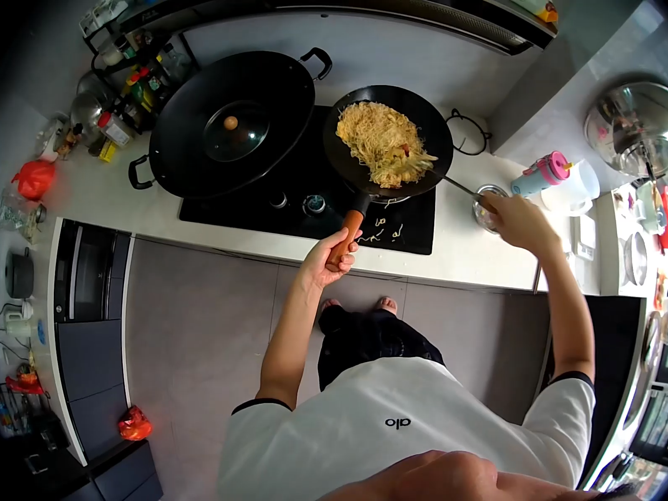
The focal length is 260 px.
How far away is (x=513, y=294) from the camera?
1.29 m

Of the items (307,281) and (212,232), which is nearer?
(307,281)

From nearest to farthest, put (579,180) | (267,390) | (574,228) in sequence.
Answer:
(267,390), (579,180), (574,228)

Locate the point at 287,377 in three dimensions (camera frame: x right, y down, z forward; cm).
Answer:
(-8.3, 22.1, 40.3)

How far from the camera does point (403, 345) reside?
519mm

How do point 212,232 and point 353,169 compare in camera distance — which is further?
point 212,232

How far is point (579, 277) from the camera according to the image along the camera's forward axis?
2.500ft

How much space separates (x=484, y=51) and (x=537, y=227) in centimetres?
81.2

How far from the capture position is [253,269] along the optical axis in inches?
45.90

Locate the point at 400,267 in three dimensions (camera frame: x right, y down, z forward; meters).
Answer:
(0.173, 0.045, 0.649)

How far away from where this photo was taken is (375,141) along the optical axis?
597 millimetres

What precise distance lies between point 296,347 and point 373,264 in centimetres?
31.0

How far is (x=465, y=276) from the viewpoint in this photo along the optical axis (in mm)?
648

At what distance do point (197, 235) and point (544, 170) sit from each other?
40.48 inches

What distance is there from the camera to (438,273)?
0.65m

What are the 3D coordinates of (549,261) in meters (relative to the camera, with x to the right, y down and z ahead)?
(0.282, 0.015, 0.248)

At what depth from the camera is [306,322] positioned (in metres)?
0.44

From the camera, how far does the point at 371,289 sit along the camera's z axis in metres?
1.40

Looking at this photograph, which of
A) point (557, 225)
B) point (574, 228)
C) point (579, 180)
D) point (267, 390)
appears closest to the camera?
point (267, 390)

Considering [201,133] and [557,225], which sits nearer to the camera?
[201,133]

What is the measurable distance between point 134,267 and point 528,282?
6.886 ft

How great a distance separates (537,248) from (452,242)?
16.22 inches

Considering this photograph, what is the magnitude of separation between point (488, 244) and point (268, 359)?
66.2 cm
